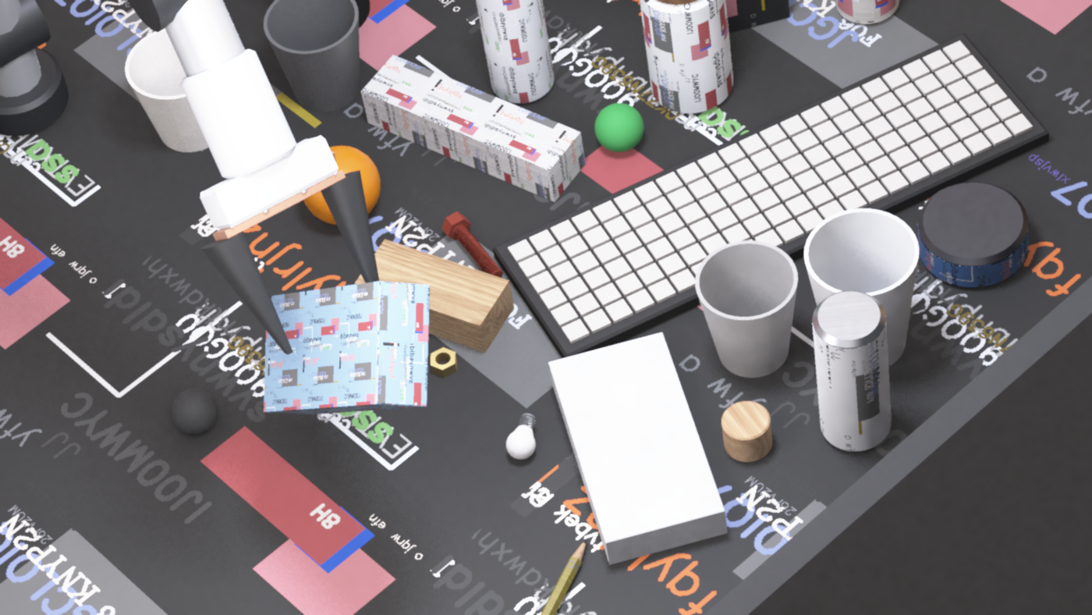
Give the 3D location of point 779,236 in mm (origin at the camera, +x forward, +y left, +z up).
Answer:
(2569, -184, 56)

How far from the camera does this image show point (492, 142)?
262.9cm

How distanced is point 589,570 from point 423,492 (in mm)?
149

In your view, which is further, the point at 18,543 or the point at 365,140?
the point at 365,140

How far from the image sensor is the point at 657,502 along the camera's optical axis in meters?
2.402

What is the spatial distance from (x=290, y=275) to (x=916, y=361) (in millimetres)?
507

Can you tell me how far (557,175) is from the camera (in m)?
2.621

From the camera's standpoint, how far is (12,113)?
2723 mm

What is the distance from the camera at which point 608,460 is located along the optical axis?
7.974 feet

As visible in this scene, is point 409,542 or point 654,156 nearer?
point 409,542

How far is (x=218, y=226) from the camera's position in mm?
2302

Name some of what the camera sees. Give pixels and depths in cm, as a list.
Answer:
- box [474, 128]: 264.1 cm

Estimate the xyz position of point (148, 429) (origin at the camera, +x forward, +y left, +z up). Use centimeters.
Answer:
(253.6, 30.8, -9.5)

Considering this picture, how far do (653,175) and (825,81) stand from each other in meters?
0.174

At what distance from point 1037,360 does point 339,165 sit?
2.349 ft

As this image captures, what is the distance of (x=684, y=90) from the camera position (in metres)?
2.651

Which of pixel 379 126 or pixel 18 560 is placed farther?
pixel 379 126

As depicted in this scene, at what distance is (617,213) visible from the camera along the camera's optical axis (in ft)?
8.525
